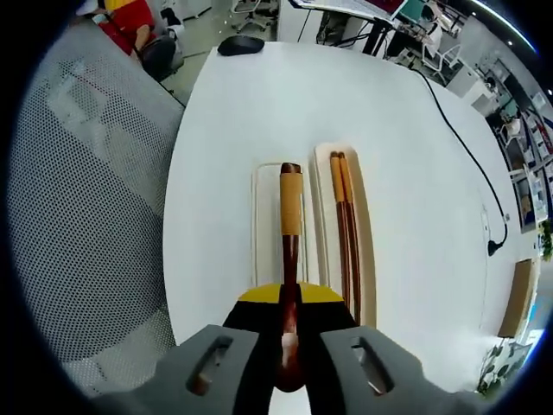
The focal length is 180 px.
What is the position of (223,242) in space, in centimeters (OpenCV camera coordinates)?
(-6.5, 4.1, 17.8)

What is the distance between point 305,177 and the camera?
0.20 m

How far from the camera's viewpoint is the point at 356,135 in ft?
0.76

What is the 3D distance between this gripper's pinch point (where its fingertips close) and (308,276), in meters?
0.05

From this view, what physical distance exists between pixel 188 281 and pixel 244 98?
257mm

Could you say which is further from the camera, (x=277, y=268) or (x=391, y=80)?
(x=391, y=80)

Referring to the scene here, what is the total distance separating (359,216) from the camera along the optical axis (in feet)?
0.61

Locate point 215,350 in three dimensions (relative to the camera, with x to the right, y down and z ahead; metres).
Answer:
(-0.027, 0.056, 0.048)

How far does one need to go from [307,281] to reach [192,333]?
14.4 cm

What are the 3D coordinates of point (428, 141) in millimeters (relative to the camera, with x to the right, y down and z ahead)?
(267, -115, 252)

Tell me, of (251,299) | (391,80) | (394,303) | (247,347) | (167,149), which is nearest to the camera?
(247,347)

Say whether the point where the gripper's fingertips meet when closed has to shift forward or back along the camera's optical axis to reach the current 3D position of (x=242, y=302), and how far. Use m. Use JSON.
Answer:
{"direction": "back", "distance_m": 0.047}

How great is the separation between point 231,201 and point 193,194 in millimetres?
48

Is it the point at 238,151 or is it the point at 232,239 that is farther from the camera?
the point at 238,151

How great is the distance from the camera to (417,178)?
22.2cm

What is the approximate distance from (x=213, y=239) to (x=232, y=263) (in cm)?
3.2

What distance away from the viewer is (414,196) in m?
0.21

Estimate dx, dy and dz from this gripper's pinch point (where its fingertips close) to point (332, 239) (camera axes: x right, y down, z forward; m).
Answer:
(0.037, -0.017, 0.057)

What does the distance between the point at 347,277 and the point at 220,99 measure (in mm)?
295

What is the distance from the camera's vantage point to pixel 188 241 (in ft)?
0.57

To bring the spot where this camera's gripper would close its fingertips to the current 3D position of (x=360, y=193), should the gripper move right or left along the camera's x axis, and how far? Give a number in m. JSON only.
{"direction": "right", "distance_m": 0.069}

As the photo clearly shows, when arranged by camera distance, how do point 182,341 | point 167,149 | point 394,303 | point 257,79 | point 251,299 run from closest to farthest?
point 251,299 < point 182,341 < point 394,303 < point 167,149 < point 257,79

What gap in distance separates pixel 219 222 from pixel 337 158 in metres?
0.15

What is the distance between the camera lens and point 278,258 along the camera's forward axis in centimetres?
17.7

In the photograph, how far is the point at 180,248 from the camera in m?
0.17

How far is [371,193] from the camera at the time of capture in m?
0.21
